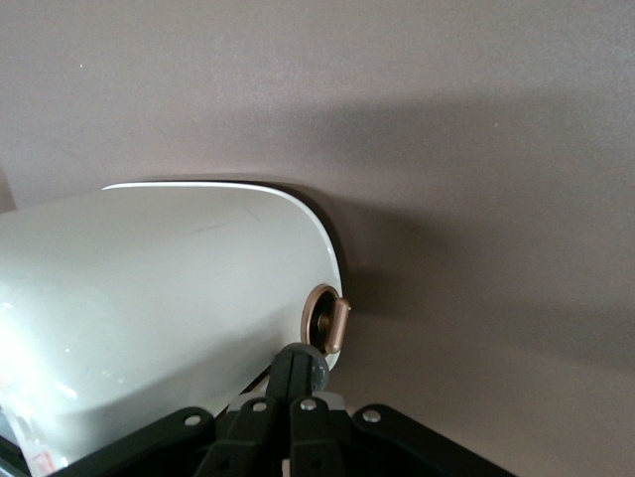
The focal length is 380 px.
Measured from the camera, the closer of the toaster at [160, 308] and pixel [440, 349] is the toaster at [160, 308].
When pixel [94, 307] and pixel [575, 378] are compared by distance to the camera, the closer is pixel [94, 307].
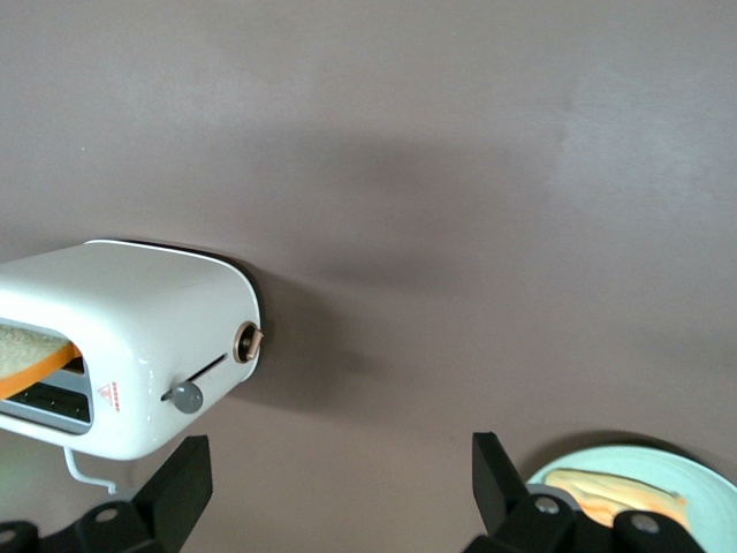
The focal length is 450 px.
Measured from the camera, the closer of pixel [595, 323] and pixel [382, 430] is pixel [595, 323].
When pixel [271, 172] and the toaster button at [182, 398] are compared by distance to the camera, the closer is the toaster button at [182, 398].
